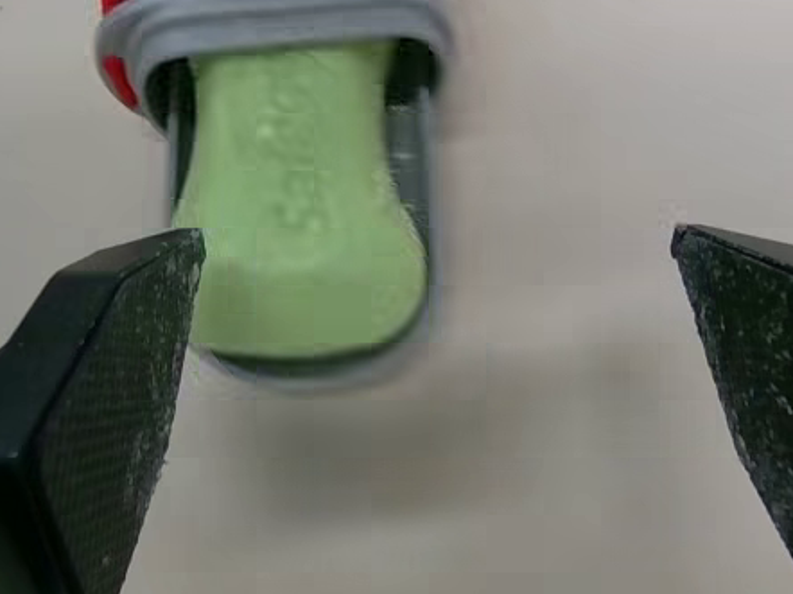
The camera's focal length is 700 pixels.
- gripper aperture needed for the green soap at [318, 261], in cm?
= 3.9
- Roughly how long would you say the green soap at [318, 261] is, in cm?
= 5.5
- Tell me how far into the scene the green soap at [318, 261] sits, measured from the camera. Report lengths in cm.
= 11.6
